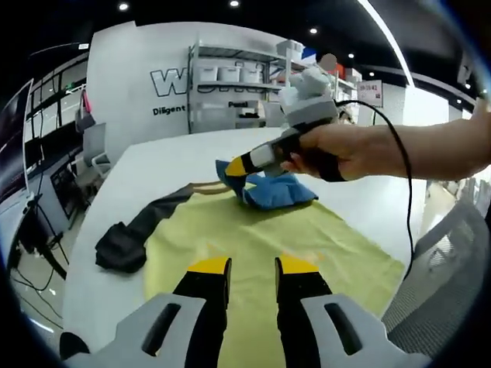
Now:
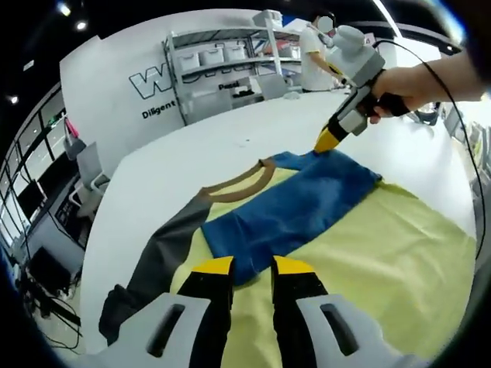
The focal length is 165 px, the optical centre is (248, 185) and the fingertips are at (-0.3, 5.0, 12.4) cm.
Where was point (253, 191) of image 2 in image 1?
[223, 191]
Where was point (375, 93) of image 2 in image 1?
[302, 142]
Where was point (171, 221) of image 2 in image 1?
[163, 197]
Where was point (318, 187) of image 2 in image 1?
[264, 197]
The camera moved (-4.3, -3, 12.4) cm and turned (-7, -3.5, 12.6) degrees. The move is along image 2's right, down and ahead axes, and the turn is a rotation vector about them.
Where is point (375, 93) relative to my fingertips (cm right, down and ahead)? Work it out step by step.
Same point in image 1: (302, 142)
Lens distortion: too large to triangulate
Depth by eye ≈ 13.3 cm
Right of the camera ≈ 15.8 cm
Down from the camera ≈ -11.4 cm
From the fingertips = (right, down, depth) − fingertips = (15.8, -11.4, 13.3) − (-0.3, 5.0, 12.4) = (16.1, -16.4, 0.9) cm
Is that point where the fingertips would close? no
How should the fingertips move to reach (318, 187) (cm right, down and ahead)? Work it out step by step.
Same point in image 1: (264, 197)
Lens distortion: too large to triangulate
Depth by eye ≈ 21.6 cm
Right of the camera ≈ 9.8 cm
Down from the camera ≈ 0.3 cm
From the fingertips = (right, down, depth) − fingertips = (9.8, 0.3, 21.6) − (-0.3, 5.0, 12.4) = (10.1, -4.7, 9.2) cm
Is that point where the fingertips would close? no
